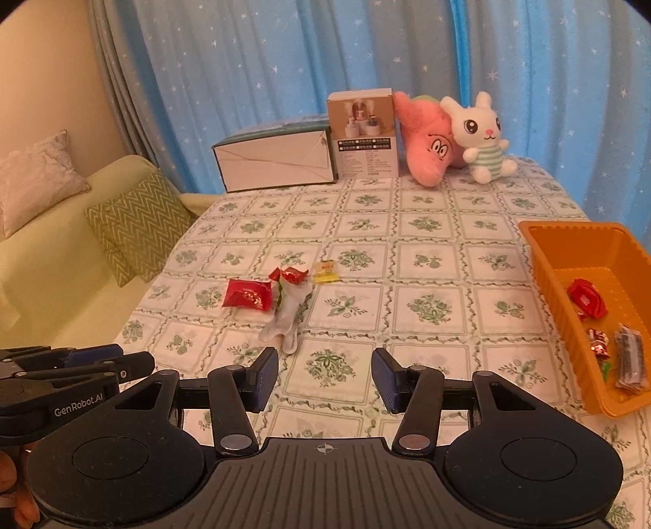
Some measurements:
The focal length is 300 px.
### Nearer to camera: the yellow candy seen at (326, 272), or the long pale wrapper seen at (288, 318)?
Should be the long pale wrapper.

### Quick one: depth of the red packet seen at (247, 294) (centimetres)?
Close to 37.6 centimeters.

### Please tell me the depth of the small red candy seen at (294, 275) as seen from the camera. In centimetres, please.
About 40.3 centimeters from the camera.

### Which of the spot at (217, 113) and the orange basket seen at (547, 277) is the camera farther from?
The spot at (217, 113) lies farther out.

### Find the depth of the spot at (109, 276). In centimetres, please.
It's roughly 111.6 centimeters from the lens.

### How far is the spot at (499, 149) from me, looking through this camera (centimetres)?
It's about 50.6 centimeters away.

